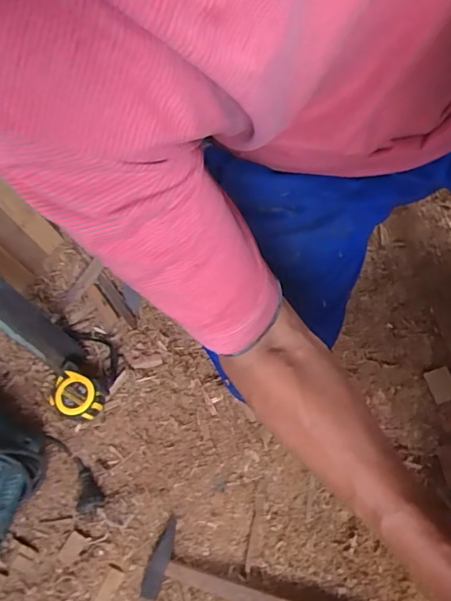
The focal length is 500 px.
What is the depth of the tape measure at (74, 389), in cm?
70.2
